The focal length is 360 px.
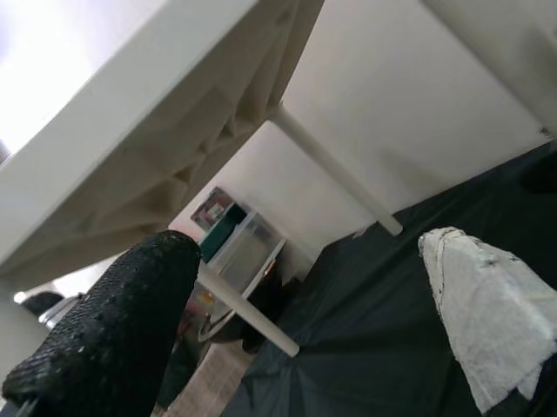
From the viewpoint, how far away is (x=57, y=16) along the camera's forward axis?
876 mm

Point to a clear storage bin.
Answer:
(245, 252)

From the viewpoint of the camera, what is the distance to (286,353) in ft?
2.305

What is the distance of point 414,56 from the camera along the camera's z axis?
0.596 metres

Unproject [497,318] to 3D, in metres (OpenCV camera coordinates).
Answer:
(0.042, 0.022, 0.069)

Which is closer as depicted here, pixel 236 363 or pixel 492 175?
pixel 492 175

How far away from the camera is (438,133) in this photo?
662 mm

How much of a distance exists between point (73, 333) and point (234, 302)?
0.548m

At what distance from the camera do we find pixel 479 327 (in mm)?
74

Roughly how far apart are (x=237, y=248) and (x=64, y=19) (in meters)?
0.743

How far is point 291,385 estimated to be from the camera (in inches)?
25.02

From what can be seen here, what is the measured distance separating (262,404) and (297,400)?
12.4 centimetres

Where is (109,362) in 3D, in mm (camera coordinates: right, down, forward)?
(-30, 27, 61)

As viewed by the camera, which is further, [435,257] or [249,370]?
[249,370]

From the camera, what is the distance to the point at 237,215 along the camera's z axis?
1.126 m

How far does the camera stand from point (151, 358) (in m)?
0.071

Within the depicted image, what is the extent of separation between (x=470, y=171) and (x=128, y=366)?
0.729 meters

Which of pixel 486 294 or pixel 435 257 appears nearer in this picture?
pixel 486 294
